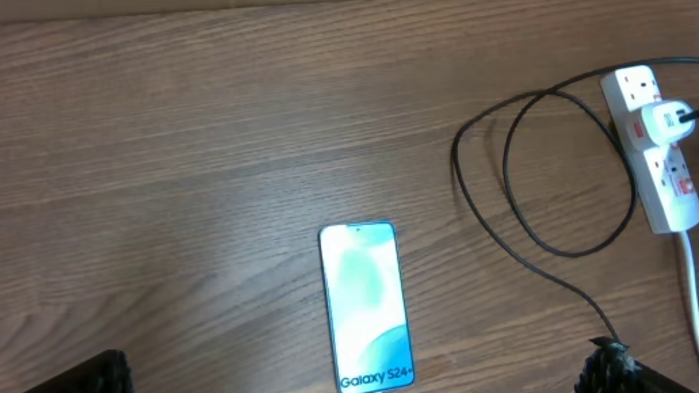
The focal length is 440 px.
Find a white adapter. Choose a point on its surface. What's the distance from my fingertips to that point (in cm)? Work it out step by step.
Where the fingertips would meet: at (340, 375), depth ~ 9.5 cm
White adapter: at (646, 117), depth ~ 48.7 cm
Ahead = object depth - fingertip depth = 48.7 - 9.5 = 39.2 cm
Right of the fingertips ~ 33.8 cm
Down from the fingertips ~ -14.8 cm
Distance = sqrt(ahead**2 + right**2 + down**2) = sqrt(39.2**2 + 33.8**2 + (-14.8)**2) = 53.8 cm
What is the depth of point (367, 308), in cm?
41.8
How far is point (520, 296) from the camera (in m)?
0.471
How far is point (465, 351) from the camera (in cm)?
44.4
